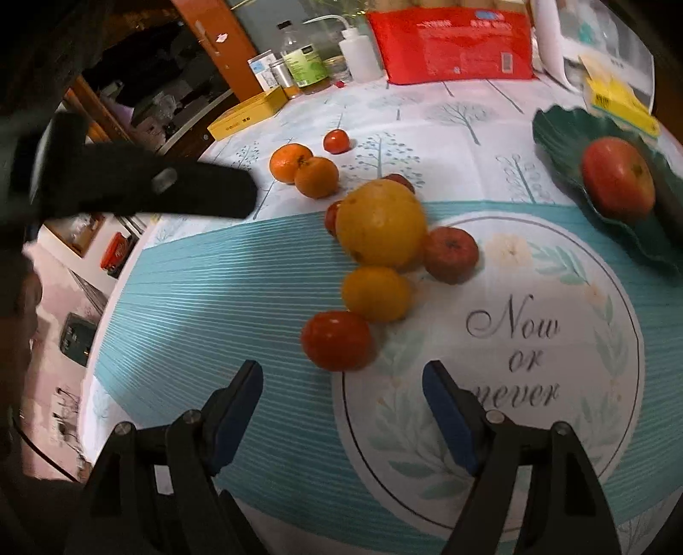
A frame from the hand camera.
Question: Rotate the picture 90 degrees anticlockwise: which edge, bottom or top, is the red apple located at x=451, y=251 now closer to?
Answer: Top

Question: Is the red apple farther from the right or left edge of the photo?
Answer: Left

